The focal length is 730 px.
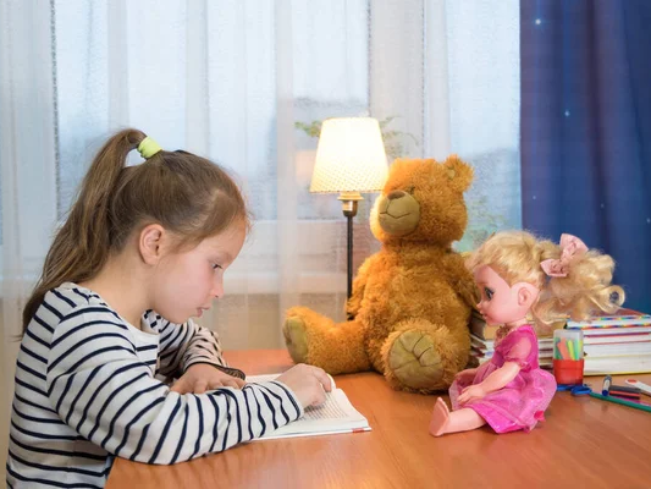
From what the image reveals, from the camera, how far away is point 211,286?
1035 millimetres

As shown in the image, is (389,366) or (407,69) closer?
(389,366)

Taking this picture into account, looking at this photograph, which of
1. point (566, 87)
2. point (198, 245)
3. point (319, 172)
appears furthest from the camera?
point (566, 87)

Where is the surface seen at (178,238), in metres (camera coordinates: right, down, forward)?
(-0.20, -0.01, 1.01)

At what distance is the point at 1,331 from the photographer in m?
1.78

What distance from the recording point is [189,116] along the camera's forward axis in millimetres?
1758

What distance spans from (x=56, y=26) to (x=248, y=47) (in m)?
0.46

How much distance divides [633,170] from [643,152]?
0.21 feet

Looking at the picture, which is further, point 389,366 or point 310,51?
point 310,51

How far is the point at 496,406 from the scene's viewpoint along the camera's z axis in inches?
39.8

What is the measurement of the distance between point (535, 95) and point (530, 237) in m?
0.77

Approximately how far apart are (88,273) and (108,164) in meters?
0.16

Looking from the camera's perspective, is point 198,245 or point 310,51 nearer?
point 198,245

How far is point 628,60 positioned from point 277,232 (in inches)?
37.3

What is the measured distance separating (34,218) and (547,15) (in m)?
1.33

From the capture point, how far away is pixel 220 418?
0.91m

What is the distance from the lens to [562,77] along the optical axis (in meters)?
1.81

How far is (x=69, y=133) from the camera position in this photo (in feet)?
5.80

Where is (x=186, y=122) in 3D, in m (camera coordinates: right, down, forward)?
(-0.34, -0.29, 1.76)

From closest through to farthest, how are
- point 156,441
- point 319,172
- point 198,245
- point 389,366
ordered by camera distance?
1. point 156,441
2. point 198,245
3. point 389,366
4. point 319,172

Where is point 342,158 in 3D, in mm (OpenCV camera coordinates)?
(35, -177, 1501)

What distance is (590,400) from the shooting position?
1.16 meters

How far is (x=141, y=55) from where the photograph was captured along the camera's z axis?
176cm
